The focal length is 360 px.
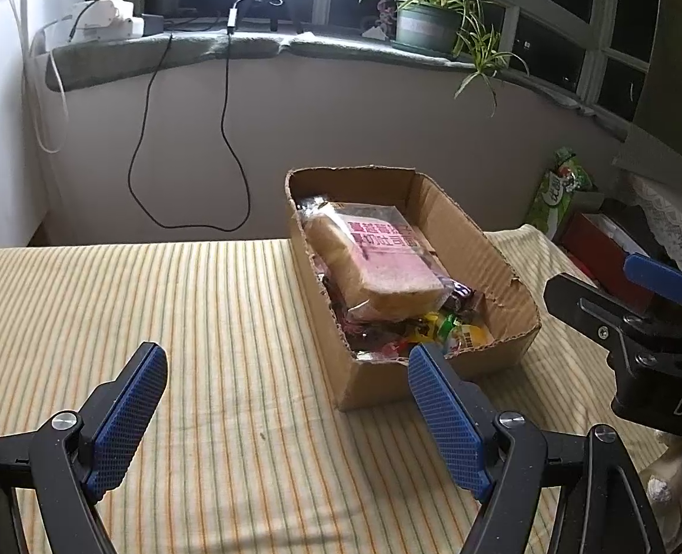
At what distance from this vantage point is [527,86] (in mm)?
672

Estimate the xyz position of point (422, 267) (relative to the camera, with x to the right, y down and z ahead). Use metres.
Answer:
(0.067, -0.007, 0.293)

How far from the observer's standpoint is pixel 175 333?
267 mm

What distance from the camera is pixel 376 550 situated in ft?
0.562

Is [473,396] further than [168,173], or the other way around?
[168,173]

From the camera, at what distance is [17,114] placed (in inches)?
14.93

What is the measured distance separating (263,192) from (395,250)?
44.7cm

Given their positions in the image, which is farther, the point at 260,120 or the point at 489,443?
the point at 260,120

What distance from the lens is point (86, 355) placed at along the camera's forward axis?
228 millimetres

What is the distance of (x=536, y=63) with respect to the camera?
1400 mm

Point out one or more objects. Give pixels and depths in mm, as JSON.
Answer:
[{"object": "striped cloth", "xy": [117, 329], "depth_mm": 255}, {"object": "cardboard box", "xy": [463, 247], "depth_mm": 362}, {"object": "pink label", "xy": [383, 259], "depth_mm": 282}]

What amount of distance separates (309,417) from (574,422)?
0.233 m

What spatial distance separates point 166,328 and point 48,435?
22.6 centimetres

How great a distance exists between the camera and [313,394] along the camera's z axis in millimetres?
255

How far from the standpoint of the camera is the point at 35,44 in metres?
0.357

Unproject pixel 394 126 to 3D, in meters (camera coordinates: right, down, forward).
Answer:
(0.111, -0.288, 0.658)

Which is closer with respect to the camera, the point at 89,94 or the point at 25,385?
the point at 25,385

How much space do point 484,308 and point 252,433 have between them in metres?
0.233
